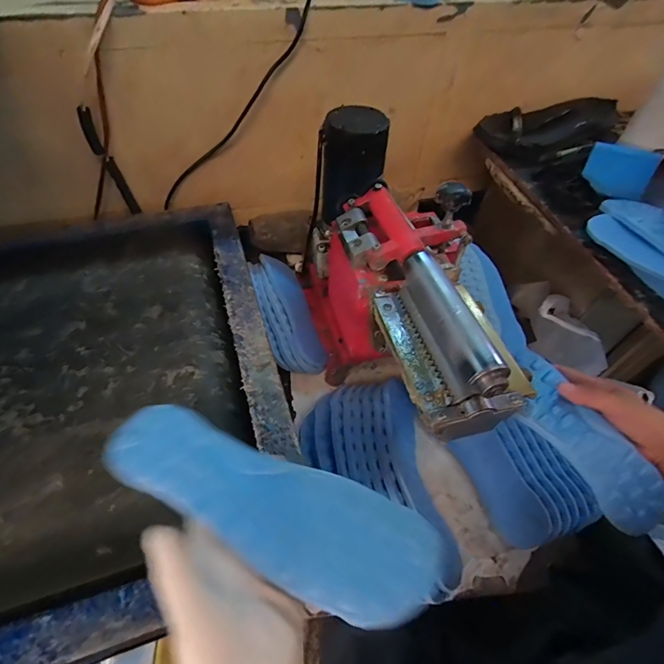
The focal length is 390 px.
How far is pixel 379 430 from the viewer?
1.642 ft

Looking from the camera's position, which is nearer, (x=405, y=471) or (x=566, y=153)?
(x=405, y=471)

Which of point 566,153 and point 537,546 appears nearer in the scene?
point 537,546

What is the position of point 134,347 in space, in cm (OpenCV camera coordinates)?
(-25.7, 2.0, 51.4)

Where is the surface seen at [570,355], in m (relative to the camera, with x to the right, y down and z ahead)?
(0.434, 0.044, 0.719)

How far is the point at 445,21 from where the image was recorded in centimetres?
59.5

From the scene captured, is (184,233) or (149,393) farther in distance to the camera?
(184,233)

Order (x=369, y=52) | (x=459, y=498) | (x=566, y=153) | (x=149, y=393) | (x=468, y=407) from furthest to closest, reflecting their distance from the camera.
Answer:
(x=566, y=153), (x=369, y=52), (x=459, y=498), (x=149, y=393), (x=468, y=407)

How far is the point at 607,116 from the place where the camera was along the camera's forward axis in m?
0.80

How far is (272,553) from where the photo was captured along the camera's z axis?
27.6cm

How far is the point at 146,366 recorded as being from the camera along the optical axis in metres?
0.49

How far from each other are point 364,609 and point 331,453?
0.776 feet

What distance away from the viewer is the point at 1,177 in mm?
572

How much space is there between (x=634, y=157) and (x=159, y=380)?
0.78m

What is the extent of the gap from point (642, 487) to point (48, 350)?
2.232 ft

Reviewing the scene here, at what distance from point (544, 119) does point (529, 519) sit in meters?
0.74

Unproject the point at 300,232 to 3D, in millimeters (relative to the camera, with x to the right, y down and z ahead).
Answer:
(-60, -191, 759)

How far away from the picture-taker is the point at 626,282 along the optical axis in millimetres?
540

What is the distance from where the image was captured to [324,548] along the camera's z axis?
28.0cm

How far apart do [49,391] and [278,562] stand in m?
0.37

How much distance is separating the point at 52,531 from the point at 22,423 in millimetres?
133

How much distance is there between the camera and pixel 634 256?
53.7 centimetres

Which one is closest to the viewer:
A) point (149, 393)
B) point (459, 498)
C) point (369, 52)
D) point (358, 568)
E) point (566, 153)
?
point (358, 568)
